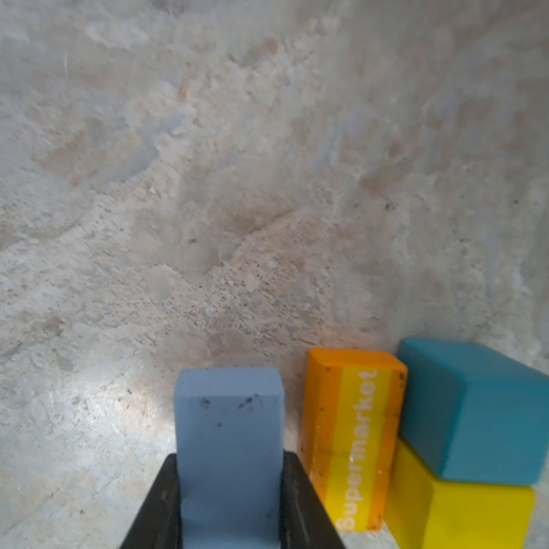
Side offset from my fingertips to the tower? Maybe 58 millimetres right.
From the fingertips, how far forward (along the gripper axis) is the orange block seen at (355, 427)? Roughly 9 millimetres.
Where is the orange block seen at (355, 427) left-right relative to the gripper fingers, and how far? Best guess: 41 millimetres right.
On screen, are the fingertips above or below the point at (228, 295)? The fingertips appear below the point at (228, 295) in the photo.
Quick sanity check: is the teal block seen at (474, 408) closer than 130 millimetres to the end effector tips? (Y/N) Y
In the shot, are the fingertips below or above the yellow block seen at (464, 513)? The fingertips appear above the yellow block seen at (464, 513) in the shot.
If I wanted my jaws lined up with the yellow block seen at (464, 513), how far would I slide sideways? It comes to 67 millimetres right.
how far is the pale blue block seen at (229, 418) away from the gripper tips Roughly 24 millimetres.
